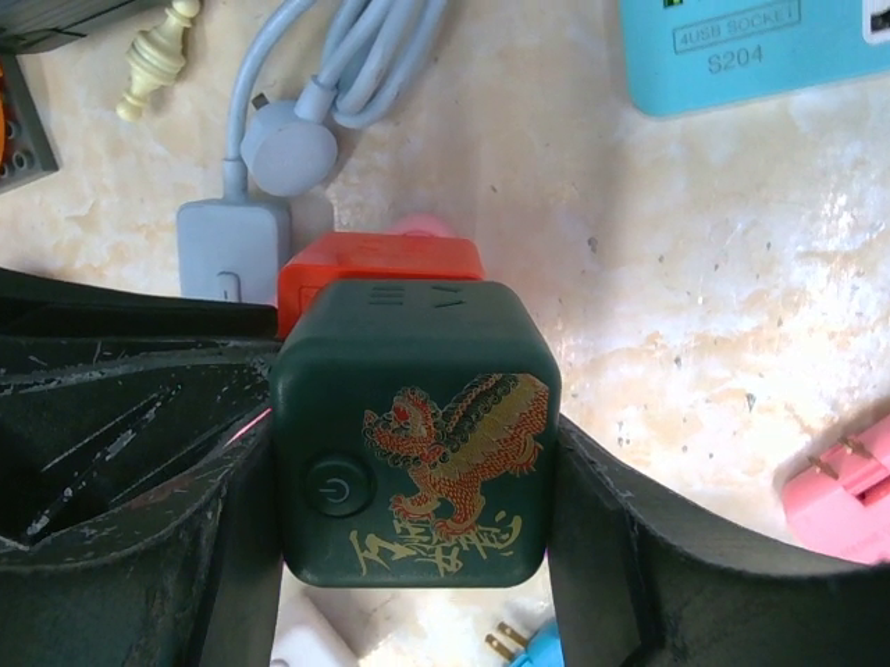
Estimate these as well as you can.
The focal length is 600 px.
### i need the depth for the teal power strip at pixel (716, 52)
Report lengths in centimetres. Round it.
17 centimetres

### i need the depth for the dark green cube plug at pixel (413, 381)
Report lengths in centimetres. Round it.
11 centimetres

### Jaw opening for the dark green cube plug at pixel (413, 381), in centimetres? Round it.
5 centimetres

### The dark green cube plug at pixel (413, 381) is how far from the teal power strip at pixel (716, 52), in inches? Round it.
5 inches

